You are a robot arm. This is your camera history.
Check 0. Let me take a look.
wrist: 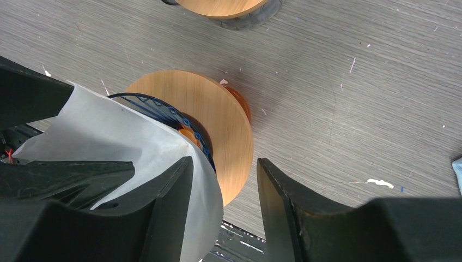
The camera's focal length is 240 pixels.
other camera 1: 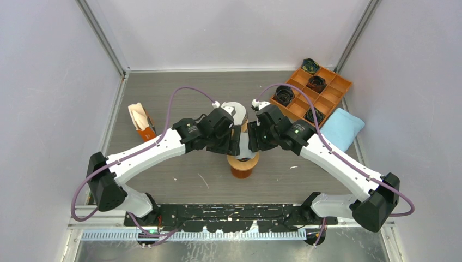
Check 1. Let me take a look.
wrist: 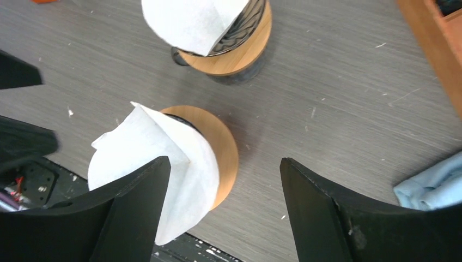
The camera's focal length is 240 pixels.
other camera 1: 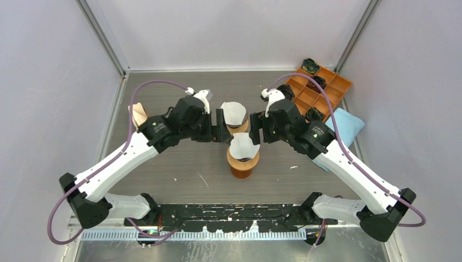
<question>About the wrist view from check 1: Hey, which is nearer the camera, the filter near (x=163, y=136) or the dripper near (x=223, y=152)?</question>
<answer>The filter, it seems.</answer>
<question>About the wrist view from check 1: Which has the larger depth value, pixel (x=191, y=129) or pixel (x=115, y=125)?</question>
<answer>The farther one is pixel (x=115, y=125).</answer>
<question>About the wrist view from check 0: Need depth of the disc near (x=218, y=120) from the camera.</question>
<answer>Maybe 17.0 centimeters.</answer>
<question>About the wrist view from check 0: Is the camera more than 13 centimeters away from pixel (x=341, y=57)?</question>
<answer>Yes.</answer>
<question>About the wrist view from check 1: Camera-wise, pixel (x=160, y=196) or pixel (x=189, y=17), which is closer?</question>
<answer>Pixel (x=160, y=196) is closer.</answer>
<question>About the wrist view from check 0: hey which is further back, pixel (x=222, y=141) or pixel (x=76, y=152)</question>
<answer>That's pixel (x=222, y=141).</answer>
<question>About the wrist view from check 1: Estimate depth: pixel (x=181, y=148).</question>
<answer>16.5 centimeters or so.</answer>
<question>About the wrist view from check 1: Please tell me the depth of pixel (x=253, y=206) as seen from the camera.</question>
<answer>It's 38.1 centimeters away.</answer>
